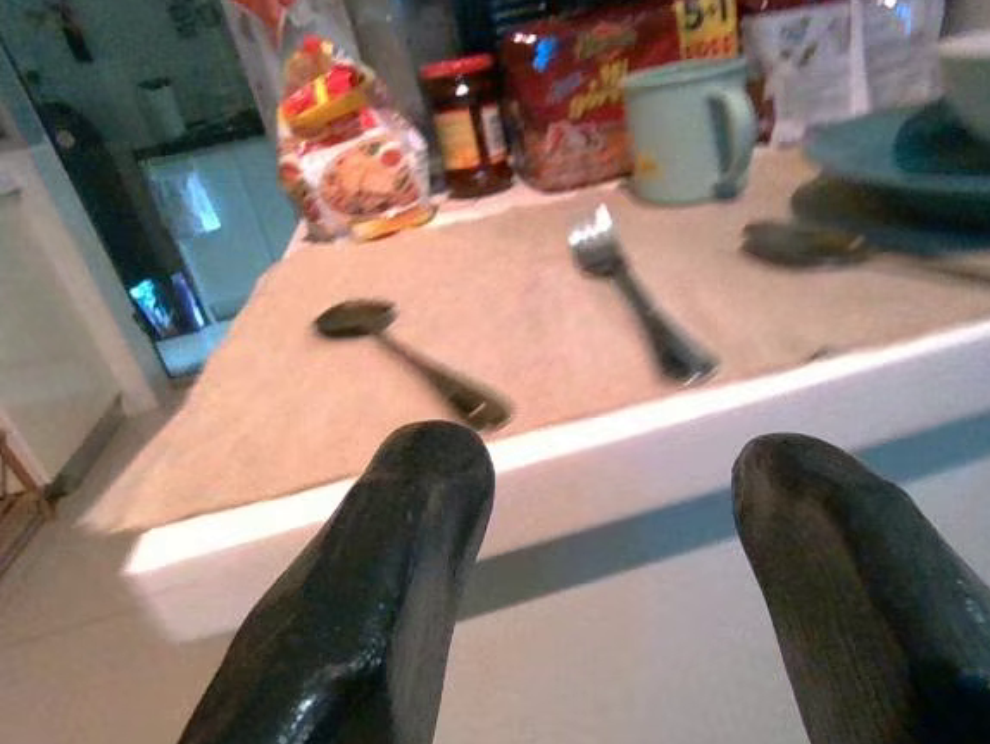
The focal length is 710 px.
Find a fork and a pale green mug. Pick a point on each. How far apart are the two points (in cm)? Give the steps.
Fork: at (683, 359), depth: about 27.1 cm
Pale green mug: at (687, 109), depth: about 42.6 cm
Gap in the image plane: about 16.2 cm
Depth gap = 42.6 - 27.1 = 15.5 cm
Distance = sqrt(gap in the image plane^2 + depth gap^2) = sqrt(16.2^2 + 15.5^2) = 22.4 cm
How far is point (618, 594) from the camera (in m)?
0.287
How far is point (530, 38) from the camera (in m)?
0.512
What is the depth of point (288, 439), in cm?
27.6
